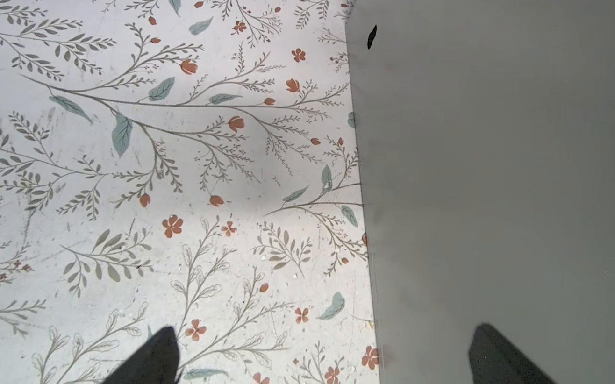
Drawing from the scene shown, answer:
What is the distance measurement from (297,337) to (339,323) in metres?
0.037

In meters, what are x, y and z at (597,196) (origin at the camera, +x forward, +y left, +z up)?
(0.105, -0.102, -0.001)

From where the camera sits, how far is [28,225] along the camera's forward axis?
25.5cm

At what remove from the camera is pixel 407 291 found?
23.2cm

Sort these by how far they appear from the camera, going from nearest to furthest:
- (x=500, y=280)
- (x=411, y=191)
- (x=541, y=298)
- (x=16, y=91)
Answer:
(x=541, y=298) < (x=500, y=280) < (x=411, y=191) < (x=16, y=91)

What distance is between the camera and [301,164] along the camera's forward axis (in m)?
0.313

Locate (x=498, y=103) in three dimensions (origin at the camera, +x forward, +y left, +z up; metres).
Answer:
(0.146, -0.094, 0.040)

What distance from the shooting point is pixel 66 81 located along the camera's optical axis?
28.9cm

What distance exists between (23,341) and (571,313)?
0.321 meters

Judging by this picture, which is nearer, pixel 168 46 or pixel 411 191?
pixel 411 191

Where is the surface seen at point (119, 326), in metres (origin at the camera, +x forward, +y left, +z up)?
(0.249, 0.138, -0.091)

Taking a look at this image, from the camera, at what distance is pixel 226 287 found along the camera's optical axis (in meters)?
0.270

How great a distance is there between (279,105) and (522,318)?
263mm

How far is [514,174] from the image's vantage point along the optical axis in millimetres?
138

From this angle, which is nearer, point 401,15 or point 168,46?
point 401,15

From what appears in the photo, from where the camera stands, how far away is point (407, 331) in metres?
0.233

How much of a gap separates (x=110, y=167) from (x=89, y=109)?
5.7cm

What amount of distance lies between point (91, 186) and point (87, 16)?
0.166m

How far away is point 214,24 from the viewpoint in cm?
33.6

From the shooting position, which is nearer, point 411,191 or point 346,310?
point 411,191

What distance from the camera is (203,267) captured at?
0.271m

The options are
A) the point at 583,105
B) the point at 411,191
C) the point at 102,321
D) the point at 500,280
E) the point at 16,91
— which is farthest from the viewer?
the point at 16,91

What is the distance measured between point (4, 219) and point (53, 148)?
0.193 feet
